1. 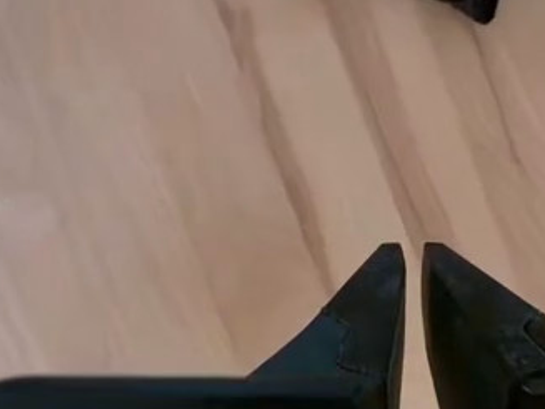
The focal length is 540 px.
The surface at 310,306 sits 247 millimetres from the camera.
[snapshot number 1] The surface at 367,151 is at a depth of 253 millimetres.
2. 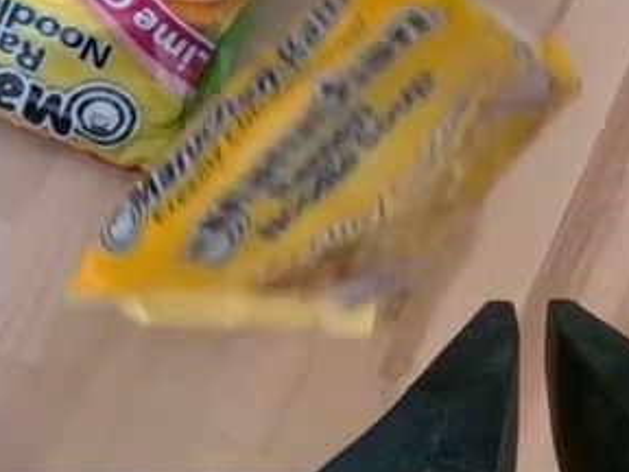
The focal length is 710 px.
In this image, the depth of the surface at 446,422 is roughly 66 millimetres.
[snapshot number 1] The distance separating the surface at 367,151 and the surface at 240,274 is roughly 81 millimetres.
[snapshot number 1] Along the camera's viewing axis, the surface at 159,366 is 240 millimetres out.
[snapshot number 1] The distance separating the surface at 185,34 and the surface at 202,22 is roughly 9 millimetres.
